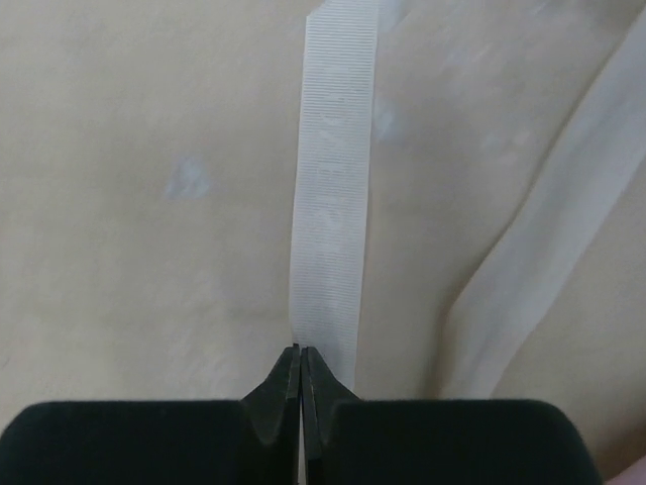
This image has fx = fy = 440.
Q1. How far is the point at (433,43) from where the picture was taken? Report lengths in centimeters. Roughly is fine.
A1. 15 cm

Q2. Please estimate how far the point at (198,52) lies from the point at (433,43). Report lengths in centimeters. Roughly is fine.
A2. 8 cm

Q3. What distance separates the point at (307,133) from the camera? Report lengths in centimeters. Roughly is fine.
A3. 15 cm

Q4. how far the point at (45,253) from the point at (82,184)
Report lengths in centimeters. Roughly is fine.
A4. 3 cm

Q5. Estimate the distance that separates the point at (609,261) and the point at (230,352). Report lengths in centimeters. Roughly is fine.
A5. 13 cm

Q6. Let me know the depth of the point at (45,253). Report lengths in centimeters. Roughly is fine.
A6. 16 cm

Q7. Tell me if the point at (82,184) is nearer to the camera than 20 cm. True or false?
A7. true

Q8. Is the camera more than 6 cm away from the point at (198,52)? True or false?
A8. true

